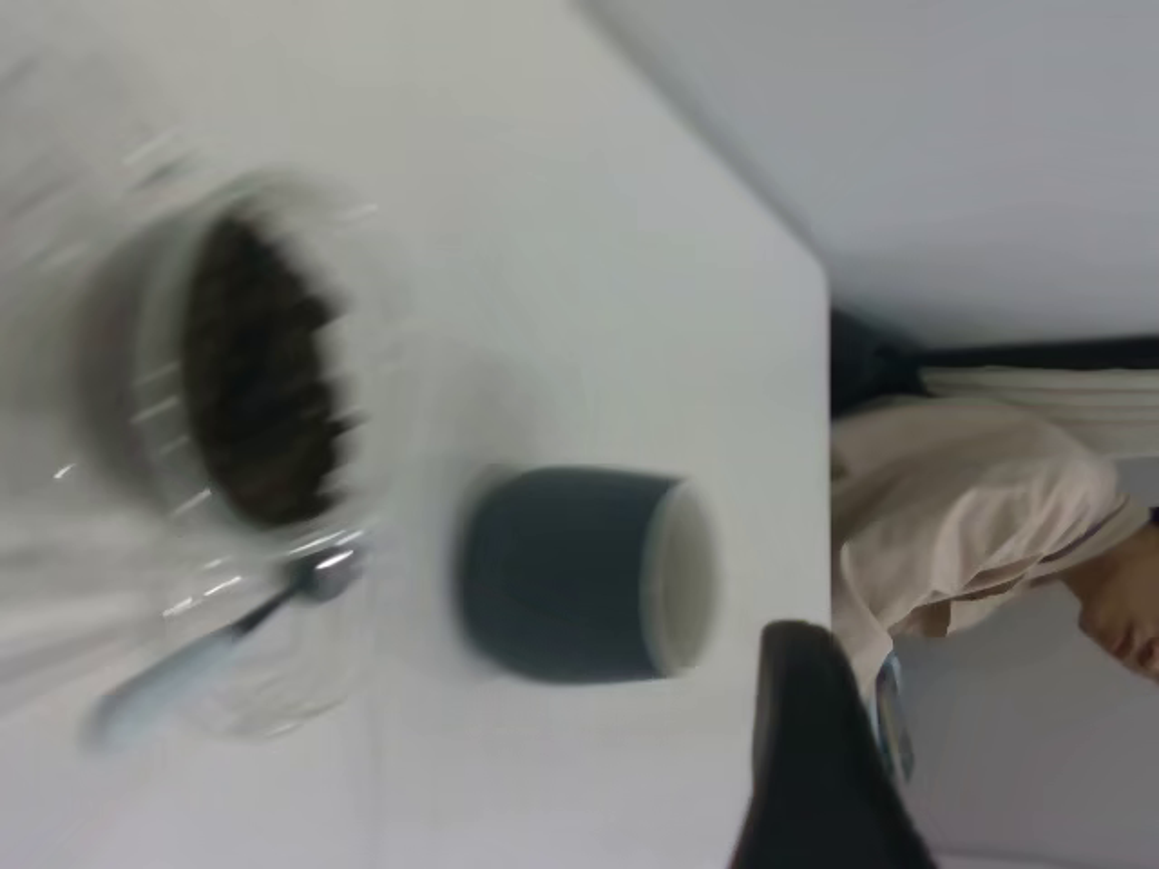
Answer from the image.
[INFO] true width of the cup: 111 mm
